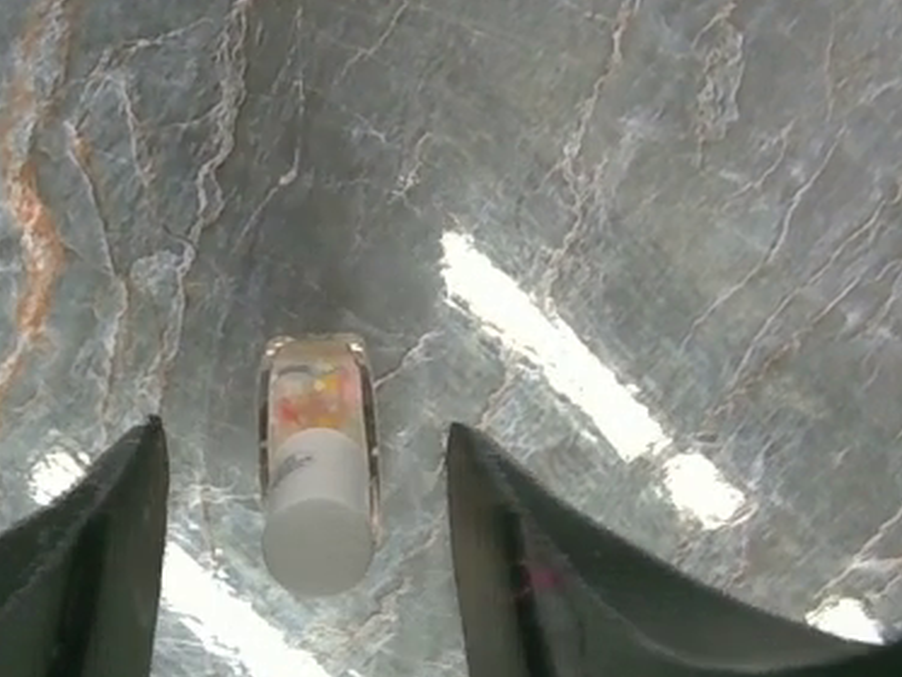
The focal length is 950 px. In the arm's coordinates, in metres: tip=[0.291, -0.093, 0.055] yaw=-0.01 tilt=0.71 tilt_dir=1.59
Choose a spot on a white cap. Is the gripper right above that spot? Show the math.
White cap: pixel (317, 535)
Going straight down, the gripper lands at: (309, 451)
Gap right in the image ≈ 0.001 m
Gap up in the image ≈ -0.008 m
Image right, in the arm's axes = (cos(yaw), sin(yaw)) = (cos(-0.01), sin(-0.01)) = (1.000, -0.010)
Image up, in the arm's axes = (-sin(yaw), cos(yaw)) = (0.010, 1.000)
Move = gap right * image right + gap up * image up = 0.001 * (1.000, -0.010) + (-0.008) * (0.010, 1.000) = (0.001, -0.008) m
Goal = tip + move = (0.291, -0.093) + (0.001, -0.008) = (0.292, -0.101) m
Length of the move = sqrt(0.001^2 + (-0.008)^2) = 0.008 m
Lined up (within 0.02 m)? 0.008 < 0.02, so yes
